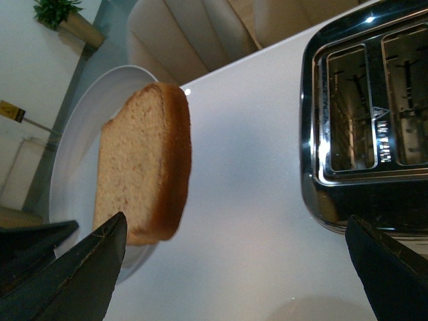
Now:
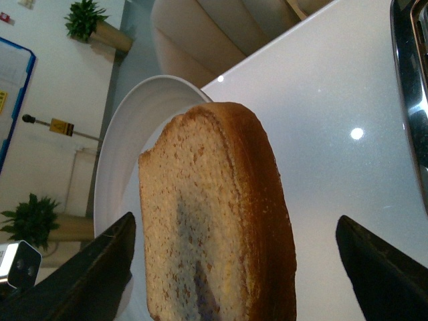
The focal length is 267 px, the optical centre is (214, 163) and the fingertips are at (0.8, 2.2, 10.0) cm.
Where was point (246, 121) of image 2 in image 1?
[177, 94]
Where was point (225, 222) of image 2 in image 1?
[155, 145]
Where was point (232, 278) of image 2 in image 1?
[154, 174]
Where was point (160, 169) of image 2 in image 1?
[119, 130]
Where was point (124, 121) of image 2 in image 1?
[89, 104]
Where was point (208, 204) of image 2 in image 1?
[148, 139]
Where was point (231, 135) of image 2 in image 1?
[167, 98]
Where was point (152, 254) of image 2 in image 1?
[102, 195]
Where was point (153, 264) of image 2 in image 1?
[102, 202]
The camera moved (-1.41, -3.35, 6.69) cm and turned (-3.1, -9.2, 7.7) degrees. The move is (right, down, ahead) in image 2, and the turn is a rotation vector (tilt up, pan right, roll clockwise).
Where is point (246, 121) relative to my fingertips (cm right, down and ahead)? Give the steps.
Same point in image 1: (177, 94)
Lens distortion: small
Without the rotation = (177, 94) rotated by (3.1, 9.2, -7.7) degrees = (210, 82)
Disparity in y = 82 - 121 = -39 px
Pixels from centre = 82 - 163 = -81 px
Depth = (focal length · move down - pixels from centre · move ahead) / disparity = (267 · (-3.35) - (-81) · 6.69) / (-39) = (-894.45 - (-541.89)) / (-39) = -352.56 / (-39) = 9.0 cm
Right of the camera = (x - centre x) · depth / focal length = (246 - 214) · 9.0 / 267 = 1.1 cm
Down from the camera = (y - centre y) · depth / focal length = (121 - 163) · 9.0 / 267 = -1.4 cm
From the fingertips = (right, down, depth) - fingertips = (1.1, -1.4, 9.0) - (0.8, 2.2, 10.0) = (0.3, -3.6, -1.0) cm
Would closing now pinch that exact spot? no
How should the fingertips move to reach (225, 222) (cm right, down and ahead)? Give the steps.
Same point in image 1: (155, 145)
Lens distortion: small
Without the rotation = (155, 145) rotated by (3.1, 9.2, -7.7) degrees = (196, 136)
Disparity in y = 136 - 222 = -86 px
Pixels from centre = 136 - 163 = -27 px
Depth = (focal length · move down - pixels from centre · move ahead) / disparity = (267 · (-3.35) - (-27) · 6.69) / (-86) = (-894.45 - (-180.63)) / (-86) = -713.82 / (-86) = 8.3 cm
Right of the camera = (x - centre x) · depth / focal length = (225 - 214) · 8.3 / 267 = 0.3 cm
Down from the camera = (y - centre y) · depth / focal length = (222 - 163) · 8.3 / 267 = 1.8 cm
From the fingertips = (right, down, depth) - fingertips = (0.3, 1.8, 8.3) - (0.8, 2.2, 10.0) = (-0.5, -0.4, -1.7) cm
Would closing now pinch that exact spot? maybe
